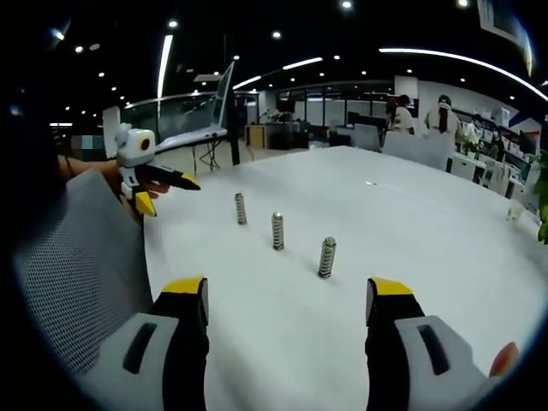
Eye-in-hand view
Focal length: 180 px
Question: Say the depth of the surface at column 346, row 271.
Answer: The estimated depth of the surface at column 346, row 271 from the camera is 222 mm.

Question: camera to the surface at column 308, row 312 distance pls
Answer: From where the picture was taken, the surface at column 308, row 312 is about 171 mm away.

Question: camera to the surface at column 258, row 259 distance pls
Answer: The range from the camera to the surface at column 258, row 259 is 251 mm.

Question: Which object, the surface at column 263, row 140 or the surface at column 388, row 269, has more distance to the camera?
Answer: Between the surface at column 263, row 140 and the surface at column 388, row 269, the greater distance from the camera belongs to the surface at column 263, row 140.

